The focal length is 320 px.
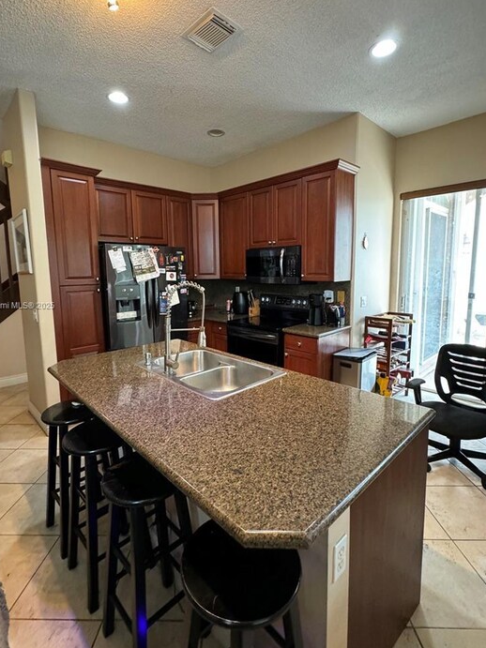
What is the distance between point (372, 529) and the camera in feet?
3.83

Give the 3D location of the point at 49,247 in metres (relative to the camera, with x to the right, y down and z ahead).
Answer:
(-1.84, -0.74, 2.98)

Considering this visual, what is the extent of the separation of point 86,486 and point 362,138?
372 centimetres

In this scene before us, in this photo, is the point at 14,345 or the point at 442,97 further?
the point at 14,345

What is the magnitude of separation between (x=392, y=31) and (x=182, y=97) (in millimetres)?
1669

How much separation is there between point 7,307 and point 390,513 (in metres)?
5.11

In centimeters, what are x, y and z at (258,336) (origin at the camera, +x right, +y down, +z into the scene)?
(17, 12, 364)

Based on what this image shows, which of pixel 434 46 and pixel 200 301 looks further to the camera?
pixel 200 301

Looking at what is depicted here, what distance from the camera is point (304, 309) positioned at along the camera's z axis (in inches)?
153

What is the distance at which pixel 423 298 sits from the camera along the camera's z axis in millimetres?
4438

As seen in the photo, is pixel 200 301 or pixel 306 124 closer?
pixel 306 124

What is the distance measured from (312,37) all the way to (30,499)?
3631mm

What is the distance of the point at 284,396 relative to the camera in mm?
1541

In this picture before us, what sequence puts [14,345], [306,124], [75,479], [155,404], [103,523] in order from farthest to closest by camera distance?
1. [14,345]
2. [306,124]
3. [103,523]
4. [75,479]
5. [155,404]

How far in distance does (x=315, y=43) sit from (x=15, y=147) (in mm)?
2688

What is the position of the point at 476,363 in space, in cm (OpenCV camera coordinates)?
(182, 30, 263)

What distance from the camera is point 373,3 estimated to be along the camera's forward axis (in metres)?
1.77

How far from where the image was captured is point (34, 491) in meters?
2.32

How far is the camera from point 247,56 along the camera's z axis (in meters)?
2.22

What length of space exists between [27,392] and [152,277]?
7.88ft

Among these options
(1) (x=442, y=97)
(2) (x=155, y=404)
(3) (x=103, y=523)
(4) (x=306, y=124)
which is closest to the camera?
(2) (x=155, y=404)

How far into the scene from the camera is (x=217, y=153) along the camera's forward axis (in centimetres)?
417

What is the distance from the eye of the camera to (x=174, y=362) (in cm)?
186
